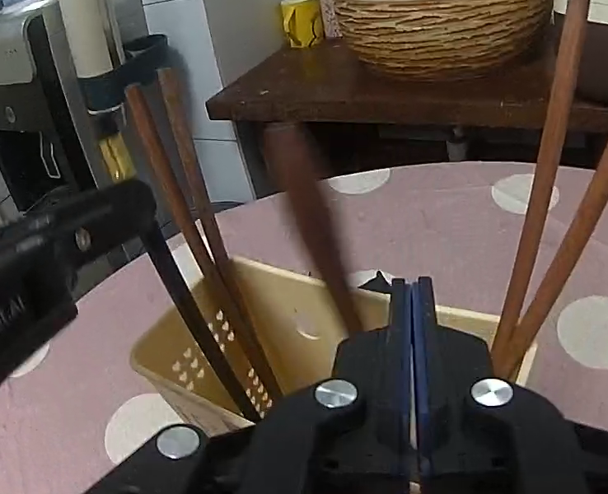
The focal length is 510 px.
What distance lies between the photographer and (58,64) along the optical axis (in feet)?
2.47

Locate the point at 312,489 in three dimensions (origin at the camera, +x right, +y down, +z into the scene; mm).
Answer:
(0, 35, 67)

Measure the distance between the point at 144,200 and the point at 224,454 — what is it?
0.345 feet

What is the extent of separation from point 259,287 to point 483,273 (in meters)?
0.24

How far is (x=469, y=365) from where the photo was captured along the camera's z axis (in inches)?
3.63

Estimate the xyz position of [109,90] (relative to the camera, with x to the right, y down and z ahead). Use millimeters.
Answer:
(-338, -245, 781)

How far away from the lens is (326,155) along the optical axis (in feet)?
3.42

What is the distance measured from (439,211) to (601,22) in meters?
0.32

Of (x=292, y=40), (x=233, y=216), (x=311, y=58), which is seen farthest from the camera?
(x=292, y=40)

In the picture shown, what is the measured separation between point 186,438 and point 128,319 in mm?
408

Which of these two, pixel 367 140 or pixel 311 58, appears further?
pixel 367 140

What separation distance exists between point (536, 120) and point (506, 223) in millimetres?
280

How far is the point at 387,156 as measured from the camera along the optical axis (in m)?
1.11

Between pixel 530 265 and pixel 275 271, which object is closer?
pixel 530 265

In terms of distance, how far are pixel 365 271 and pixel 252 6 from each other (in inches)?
29.18

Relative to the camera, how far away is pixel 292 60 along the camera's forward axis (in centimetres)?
98.2

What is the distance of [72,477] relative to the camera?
1.074 feet

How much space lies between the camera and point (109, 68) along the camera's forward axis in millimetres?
763

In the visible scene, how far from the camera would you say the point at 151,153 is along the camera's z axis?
202mm

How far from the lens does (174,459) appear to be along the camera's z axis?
73 millimetres

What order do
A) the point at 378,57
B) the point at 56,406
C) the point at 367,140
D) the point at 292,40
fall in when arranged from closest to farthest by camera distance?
the point at 56,406, the point at 378,57, the point at 292,40, the point at 367,140

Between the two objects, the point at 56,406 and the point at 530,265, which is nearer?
the point at 530,265

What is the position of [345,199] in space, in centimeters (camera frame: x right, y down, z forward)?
(4.4, -5.0, 53.2)
